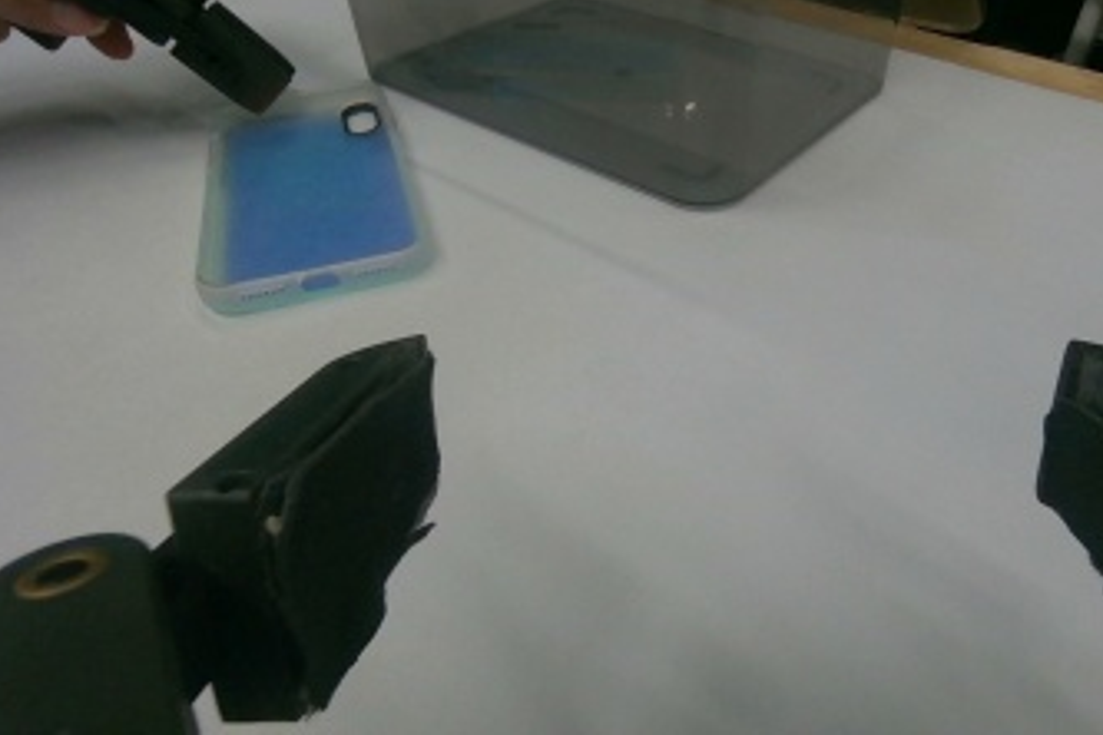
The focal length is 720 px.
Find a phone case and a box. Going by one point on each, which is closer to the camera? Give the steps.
Phone case: at (313, 213), depth ≈ 27.6 cm
Box: at (664, 57), depth ≈ 24.4 cm
Compare the depths: 24.4 < 27.6
Closer: box
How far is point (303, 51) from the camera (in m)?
0.395
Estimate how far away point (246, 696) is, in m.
0.065
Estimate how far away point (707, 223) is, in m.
0.273
